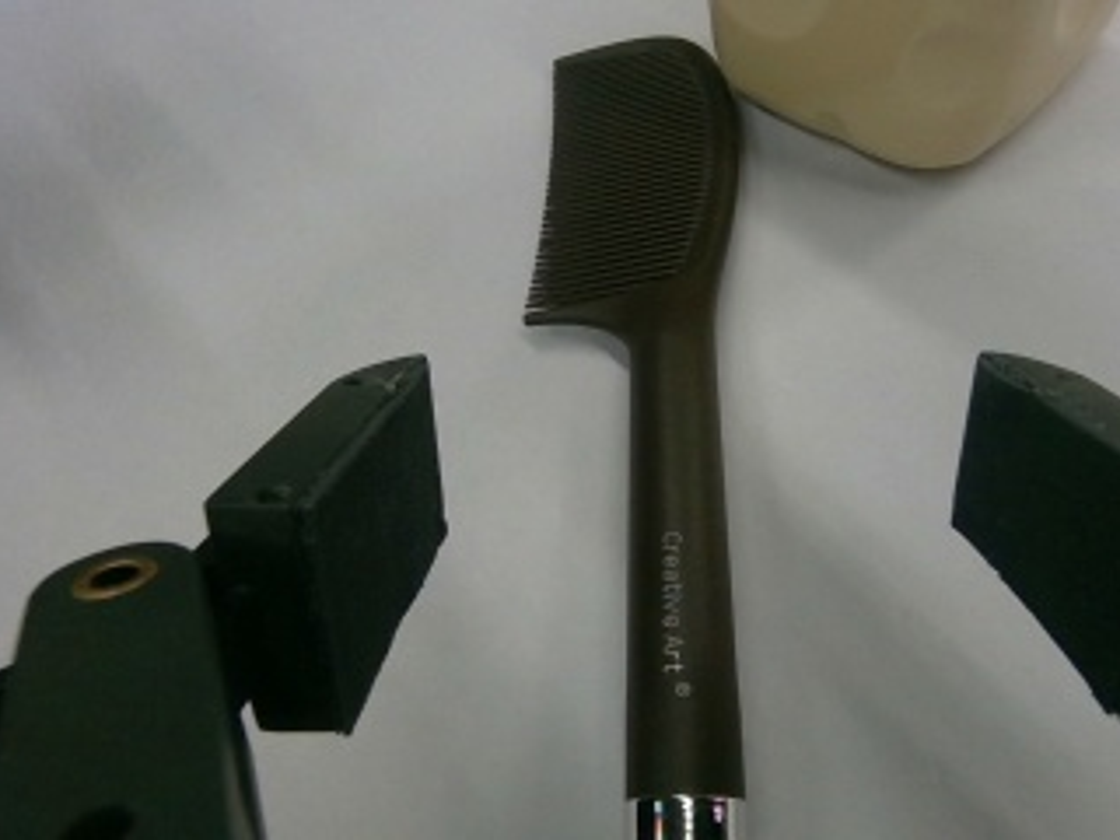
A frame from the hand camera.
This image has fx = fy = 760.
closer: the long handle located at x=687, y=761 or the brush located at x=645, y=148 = long handle
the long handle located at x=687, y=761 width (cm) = 1.6
